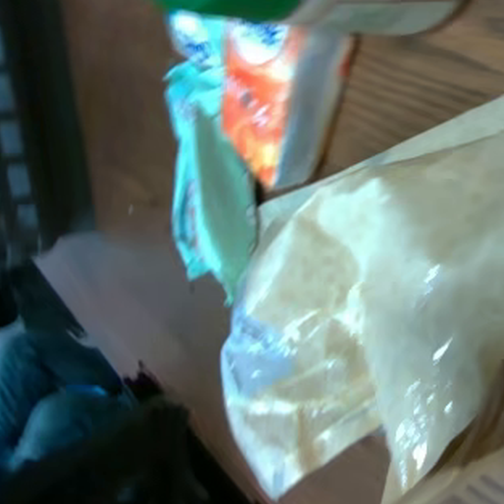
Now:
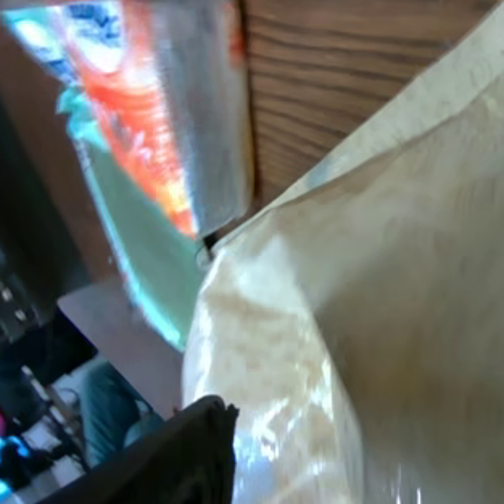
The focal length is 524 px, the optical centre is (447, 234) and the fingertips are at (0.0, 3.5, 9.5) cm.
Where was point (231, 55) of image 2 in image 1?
[338, 71]
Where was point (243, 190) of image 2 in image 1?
[311, 164]
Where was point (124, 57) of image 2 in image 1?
[277, 56]
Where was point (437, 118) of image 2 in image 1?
[477, 136]
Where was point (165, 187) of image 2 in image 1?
[263, 147]
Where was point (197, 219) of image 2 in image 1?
[277, 175]
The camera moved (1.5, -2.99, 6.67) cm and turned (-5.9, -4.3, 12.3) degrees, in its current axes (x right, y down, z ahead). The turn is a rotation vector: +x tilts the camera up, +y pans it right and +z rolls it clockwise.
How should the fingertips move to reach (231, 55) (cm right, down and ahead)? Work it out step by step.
Match in image 1: (338, 71)
Lens distortion: small
Corrected for the turn = (338, 71) rotated by (5.9, 4.3, -12.3) degrees = (337, 37)
Parallax in x = 337 - 231 = 106 px
Pixels from centre = 337 - 447 = -110 px
Depth = (focal length · move right - pixels from centre · move ahead) / parallax = (524 · 1.5 - (-110) · 6.67) / 106 = (786 - (-733.7)) / 106 = 1519.7 / 106 = 14.3 cm
Right of the camera = (x - centre x) · depth / focal length = (231 - 447) · 14.3 / 524 = -5.9 cm
Down from the camera = (y - centre y) · depth / focal length = (55 - 234) · 14.3 / 524 = -4.9 cm
From the fingertips = (right, down, depth) - fingertips = (-5.9, -4.9, 14.3) - (0.0, 3.5, 9.5) = (-5.9, -8.4, 4.8) cm
Would closing now pinch that exact spot? no
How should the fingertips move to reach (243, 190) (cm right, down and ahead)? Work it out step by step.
Match in image 1: (311, 164)
Lens distortion: small
Corrected for the turn = (311, 164) rotated by (5.9, 4.3, -12.3) degrees = (333, 137)
Parallax in x = 333 - 243 = 90 px
Pixels from centre = 333 - 447 = -114 px
Depth = (focal length · move right - pixels from centre · move ahead) / parallax = (524 · 1.5 - (-114) · 6.67) / 90 = (786 - (-760.38)) / 90 = 1546.38 / 90 = 17.2 cm
Right of the camera = (x - centre x) · depth / focal length = (243 - 447) · 17.2 / 524 = -6.7 cm
Down from the camera = (y - centre y) · depth / focal length = (190 - 234) · 17.2 / 524 = -1.4 cm
From the fingertips = (right, down, depth) - fingertips = (-6.7, -1.4, 17.2) - (0.0, 3.5, 9.5) = (-6.7, -4.9, 7.7) cm
Would closing now pinch that exact spot? no
